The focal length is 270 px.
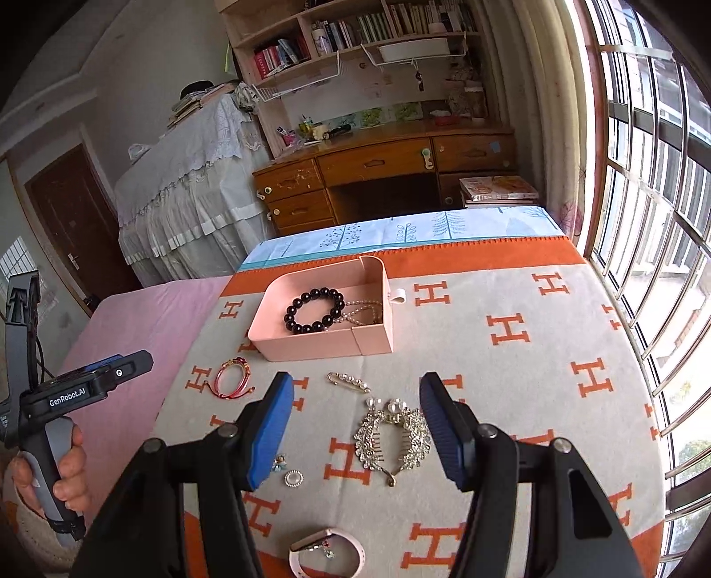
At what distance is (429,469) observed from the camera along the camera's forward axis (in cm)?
20.3

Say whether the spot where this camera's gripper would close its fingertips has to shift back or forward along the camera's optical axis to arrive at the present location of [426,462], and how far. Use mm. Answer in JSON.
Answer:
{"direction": "forward", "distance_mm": 79}

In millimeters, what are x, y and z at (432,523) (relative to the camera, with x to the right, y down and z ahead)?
(63, 180, 165)

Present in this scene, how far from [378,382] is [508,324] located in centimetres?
16.6

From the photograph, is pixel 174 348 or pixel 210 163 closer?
pixel 174 348

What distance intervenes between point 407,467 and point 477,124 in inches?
47.71

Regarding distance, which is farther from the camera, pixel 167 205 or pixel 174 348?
pixel 167 205

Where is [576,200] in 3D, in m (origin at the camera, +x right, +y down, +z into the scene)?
(0.579, -0.279, 0.500)

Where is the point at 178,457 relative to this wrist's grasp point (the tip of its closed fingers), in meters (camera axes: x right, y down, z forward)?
(-0.056, 0.010, -0.068)

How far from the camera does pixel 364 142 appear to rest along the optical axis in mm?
956

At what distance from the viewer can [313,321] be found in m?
0.375

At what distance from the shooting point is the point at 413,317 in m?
0.335

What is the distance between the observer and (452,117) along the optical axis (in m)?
0.954

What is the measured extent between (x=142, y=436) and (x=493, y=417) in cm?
71.1

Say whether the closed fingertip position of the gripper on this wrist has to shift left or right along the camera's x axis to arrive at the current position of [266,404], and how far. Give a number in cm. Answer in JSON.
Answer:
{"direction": "left", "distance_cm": 3.4}

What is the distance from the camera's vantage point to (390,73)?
1065mm

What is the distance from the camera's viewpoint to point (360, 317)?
356mm

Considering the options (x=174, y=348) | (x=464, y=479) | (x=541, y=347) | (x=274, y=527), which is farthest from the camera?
(x=174, y=348)

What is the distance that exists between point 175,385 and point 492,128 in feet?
4.029

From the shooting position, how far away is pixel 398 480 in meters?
0.202

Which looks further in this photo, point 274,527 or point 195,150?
point 195,150

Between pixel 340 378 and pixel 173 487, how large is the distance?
0.248 meters

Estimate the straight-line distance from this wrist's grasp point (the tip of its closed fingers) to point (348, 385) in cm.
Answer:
16.8

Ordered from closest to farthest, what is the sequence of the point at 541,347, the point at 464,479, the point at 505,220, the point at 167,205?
the point at 464,479 < the point at 541,347 < the point at 505,220 < the point at 167,205

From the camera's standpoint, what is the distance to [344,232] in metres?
0.548

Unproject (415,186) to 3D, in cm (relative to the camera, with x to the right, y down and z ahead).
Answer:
(31.9, -65.1, 135.5)

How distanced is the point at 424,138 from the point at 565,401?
3.329ft
